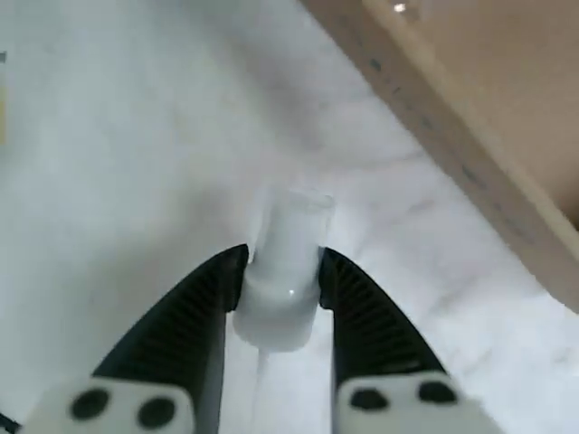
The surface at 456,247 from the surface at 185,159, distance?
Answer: 11.5 cm
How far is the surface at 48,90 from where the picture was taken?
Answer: 16.5 cm
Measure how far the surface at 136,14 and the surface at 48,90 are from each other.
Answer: 4.7 cm
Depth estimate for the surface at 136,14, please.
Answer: 16.3 cm
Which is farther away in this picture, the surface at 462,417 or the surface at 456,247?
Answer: The surface at 456,247
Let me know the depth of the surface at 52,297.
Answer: 17.3 cm
